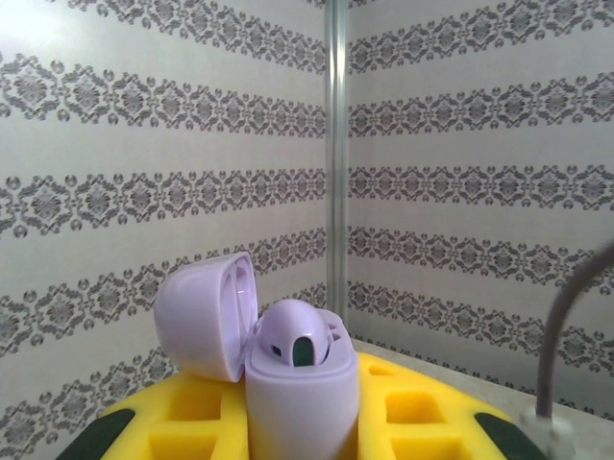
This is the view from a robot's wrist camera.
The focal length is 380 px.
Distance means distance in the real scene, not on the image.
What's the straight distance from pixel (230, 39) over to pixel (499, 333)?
28.1in
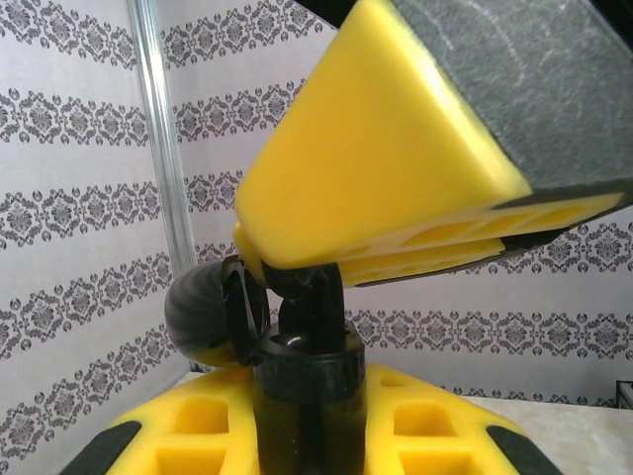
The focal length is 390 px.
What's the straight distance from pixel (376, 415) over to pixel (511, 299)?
24.1in
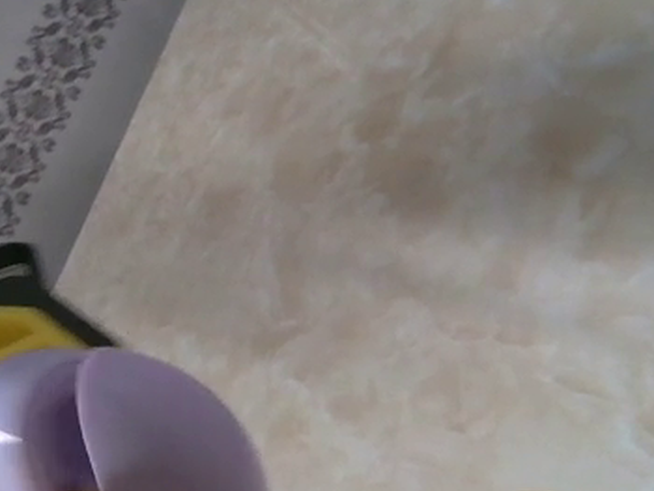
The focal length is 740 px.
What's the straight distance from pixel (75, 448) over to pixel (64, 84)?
28.1in
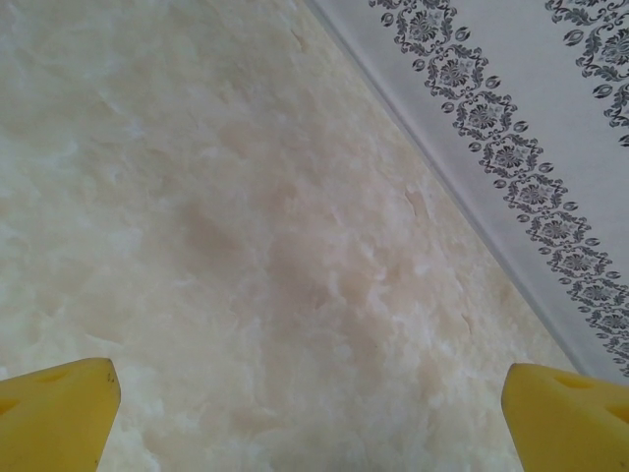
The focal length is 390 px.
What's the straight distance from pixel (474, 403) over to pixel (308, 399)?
8.9in
